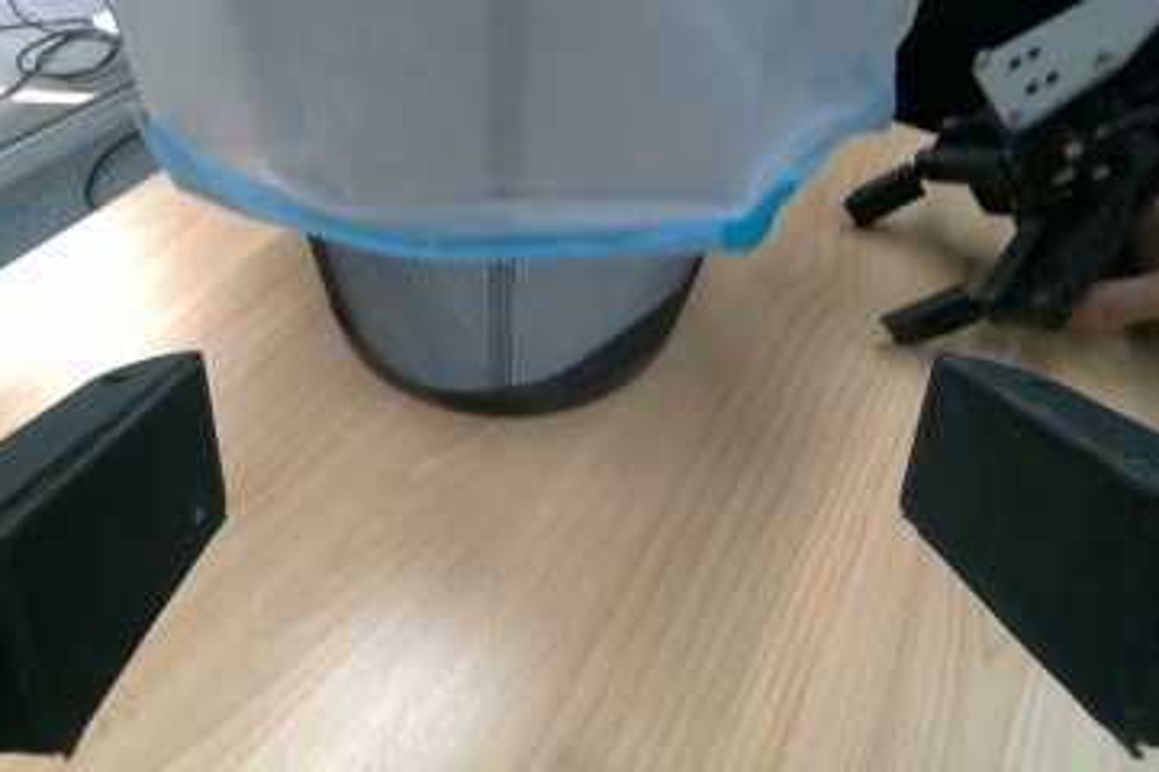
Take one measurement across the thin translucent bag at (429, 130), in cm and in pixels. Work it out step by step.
Real span ~ 24.2 cm
Endpoints: (146, 130), (857, 130)
Span in the image = 857 - 146 = 711 px
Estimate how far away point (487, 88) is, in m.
0.176
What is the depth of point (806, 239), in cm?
41.9
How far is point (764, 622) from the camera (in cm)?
27.2
